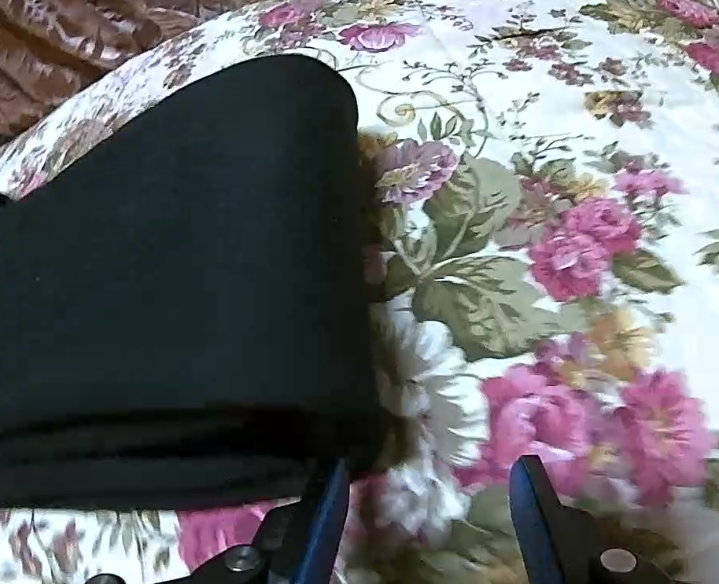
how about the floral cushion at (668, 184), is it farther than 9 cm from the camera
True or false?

True.

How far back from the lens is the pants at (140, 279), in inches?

The distance from the camera to the pants at (140, 279) is 5.7 in.

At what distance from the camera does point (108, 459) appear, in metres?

Point (108, 459) lies at roughly 0.127 m from the camera.

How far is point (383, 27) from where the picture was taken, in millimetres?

Measured from the camera, point (383, 27) is 338 mm away.

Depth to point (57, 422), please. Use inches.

The z-distance from the camera to point (57, 422) is 4.7 in.

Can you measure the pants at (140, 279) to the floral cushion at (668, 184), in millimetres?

The distance from the pants at (140, 279) to the floral cushion at (668, 184) is 204 mm.

